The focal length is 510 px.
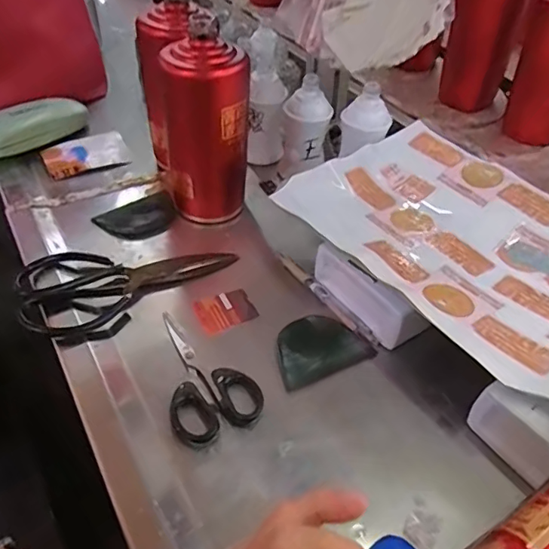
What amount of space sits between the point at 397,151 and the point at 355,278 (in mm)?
193

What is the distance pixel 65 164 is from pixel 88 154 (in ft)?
0.103

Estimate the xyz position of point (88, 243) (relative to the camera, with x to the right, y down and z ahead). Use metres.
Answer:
(-0.192, -0.031, 0.529)

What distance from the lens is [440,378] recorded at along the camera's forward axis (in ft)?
1.357

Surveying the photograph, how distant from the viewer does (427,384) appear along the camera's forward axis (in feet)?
1.353

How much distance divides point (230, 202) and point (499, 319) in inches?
11.51

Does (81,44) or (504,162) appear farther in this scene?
(81,44)

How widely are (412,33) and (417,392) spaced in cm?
36.3

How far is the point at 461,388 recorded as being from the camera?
1.325ft

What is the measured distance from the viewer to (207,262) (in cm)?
50.2

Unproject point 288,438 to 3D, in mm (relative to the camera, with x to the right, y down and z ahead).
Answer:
(10, 120, 376)

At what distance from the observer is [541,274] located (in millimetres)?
436

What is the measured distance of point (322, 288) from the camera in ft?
1.571

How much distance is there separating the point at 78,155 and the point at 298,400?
417 mm

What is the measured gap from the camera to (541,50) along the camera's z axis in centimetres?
57.8

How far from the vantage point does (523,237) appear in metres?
0.471

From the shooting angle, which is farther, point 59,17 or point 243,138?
point 59,17

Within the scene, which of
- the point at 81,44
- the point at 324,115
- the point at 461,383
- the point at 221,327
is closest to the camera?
the point at 461,383

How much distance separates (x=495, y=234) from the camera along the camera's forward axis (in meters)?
0.477

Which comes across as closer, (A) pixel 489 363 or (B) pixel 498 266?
(A) pixel 489 363

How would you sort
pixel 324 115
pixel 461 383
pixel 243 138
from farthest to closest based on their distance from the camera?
pixel 324 115
pixel 243 138
pixel 461 383

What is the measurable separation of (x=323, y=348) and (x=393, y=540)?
162 mm

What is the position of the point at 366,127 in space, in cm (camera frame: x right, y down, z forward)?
(10.1, -16.1, 56.7)
